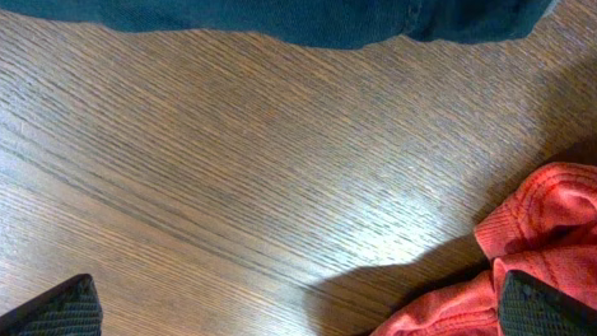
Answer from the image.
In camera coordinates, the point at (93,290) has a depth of 0.10 meters.
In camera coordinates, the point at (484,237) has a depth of 0.18 meters.
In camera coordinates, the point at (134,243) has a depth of 0.19 meters.
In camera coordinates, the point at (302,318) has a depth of 0.22 meters.
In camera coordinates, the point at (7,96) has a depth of 0.15 meters.
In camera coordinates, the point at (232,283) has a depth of 0.20 meters.
